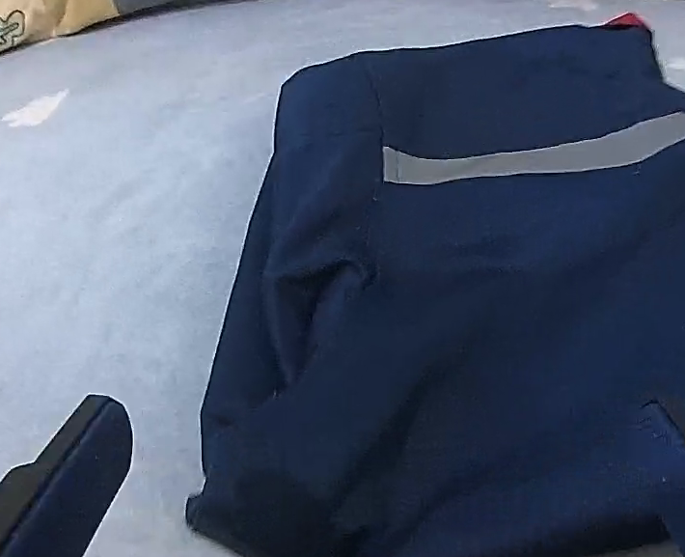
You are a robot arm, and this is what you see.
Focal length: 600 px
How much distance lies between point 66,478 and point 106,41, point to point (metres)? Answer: 0.733
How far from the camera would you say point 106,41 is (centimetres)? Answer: 68.4
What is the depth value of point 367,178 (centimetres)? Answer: 26.6
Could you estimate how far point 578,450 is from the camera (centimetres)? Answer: 16.7
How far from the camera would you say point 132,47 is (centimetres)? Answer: 64.3
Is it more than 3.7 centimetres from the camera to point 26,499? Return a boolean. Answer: True
